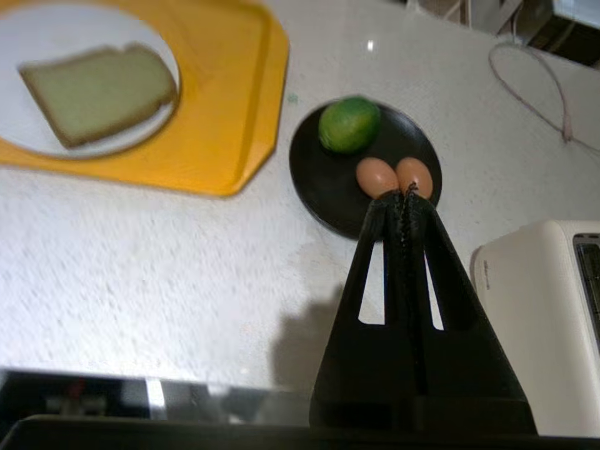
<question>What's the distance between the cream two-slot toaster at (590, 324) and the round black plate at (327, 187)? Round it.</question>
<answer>31 centimetres</answer>
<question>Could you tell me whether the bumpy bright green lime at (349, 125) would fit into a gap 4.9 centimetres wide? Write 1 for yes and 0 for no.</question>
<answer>0</answer>
